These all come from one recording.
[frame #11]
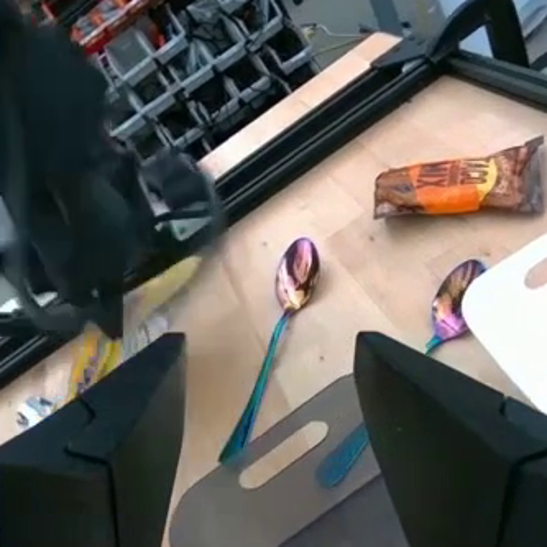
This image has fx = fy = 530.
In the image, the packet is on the right.
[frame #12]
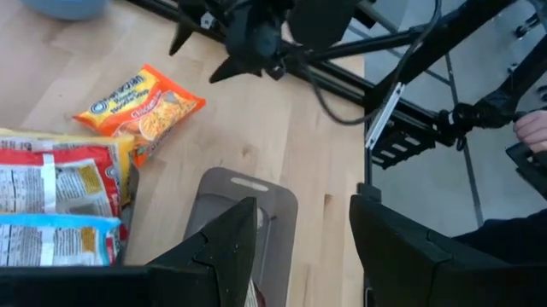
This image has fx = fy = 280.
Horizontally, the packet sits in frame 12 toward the left.
